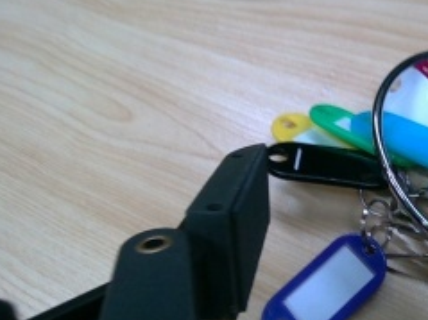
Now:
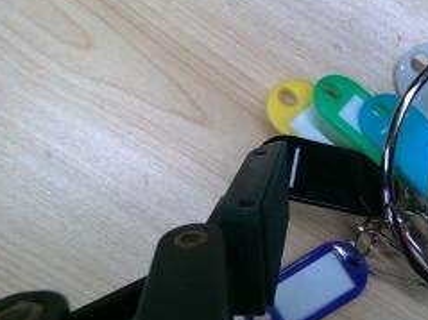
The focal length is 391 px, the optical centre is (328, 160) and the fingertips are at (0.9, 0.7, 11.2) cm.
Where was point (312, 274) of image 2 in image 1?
[329, 274]
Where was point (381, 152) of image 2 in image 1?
[373, 143]
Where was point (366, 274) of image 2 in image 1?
[384, 265]
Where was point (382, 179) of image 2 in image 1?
[381, 165]
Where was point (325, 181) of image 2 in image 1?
[327, 165]
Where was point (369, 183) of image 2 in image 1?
[369, 167]
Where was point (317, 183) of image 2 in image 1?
[320, 167]
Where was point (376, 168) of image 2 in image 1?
[374, 159]
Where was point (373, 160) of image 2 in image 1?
[369, 151]
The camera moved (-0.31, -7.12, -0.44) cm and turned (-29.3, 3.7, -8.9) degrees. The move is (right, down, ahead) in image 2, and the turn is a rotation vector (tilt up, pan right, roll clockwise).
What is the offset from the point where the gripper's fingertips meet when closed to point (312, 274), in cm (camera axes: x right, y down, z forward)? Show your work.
Same point in image 1: (329, 274)
Lens distortion: small
Without the rotation = (329, 274) rotated by (29.3, -3.7, 8.9) degrees = (302, 67)
Disparity in y = 67 - 274 = -207 px
Pixels from centre = 67 - 160 = -93 px
Depth = (focal length * move down - pixels from centre * move ahead) / disparity = (391 * (-7.12) - (-93) * (-0.44)) / (-207) = (-2783.92 - 40.92) / (-207) = -2824.84 / (-207) = 13.6 cm
Right of the camera = (x - centre x) * depth / focal length = (312 - 328) * 13.6 / 391 = -0.6 cm
Down from the camera = (y - centre y) * depth / focal length = (274 - 160) * 13.6 / 391 = 4.0 cm
Offset = (right, down, depth) - fingertips = (-0.6, 4.0, 13.6) - (0.9, 0.7, 11.2) = (-1.5, 3.3, 2.4) cm
Between the fingers? no
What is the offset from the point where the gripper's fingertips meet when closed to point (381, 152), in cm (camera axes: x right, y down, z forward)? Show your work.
Same point in image 1: (373, 143)
Lens distortion: small
Without the rotation = (373, 143) rotated by (29.3, -3.7, 8.9) degrees = (372, -74)
Disparity in y = -74 - 152 = -226 px
Pixels from centre = -74 - 160 = -234 px
Depth = (focal length * move down - pixels from centre * move ahead) / disparity = (391 * (-7.12) - (-234) * (-0.44)) / (-226) = (-2783.92 - 102.96) / (-226) = -2886.88 / (-226) = 12.8 cm
Right of the camera = (x - centre x) * depth / focal length = (381 - 328) * 12.8 / 391 = 1.7 cm
Down from the camera = (y - centre y) * depth / focal length = (152 - 160) * 12.8 / 391 = -0.3 cm
Offset = (right, down, depth) - fingertips = (1.7, -0.3, 12.8) - (0.9, 0.7, 11.2) = (0.8, -1.0, 1.6) cm
Between the fingers? no
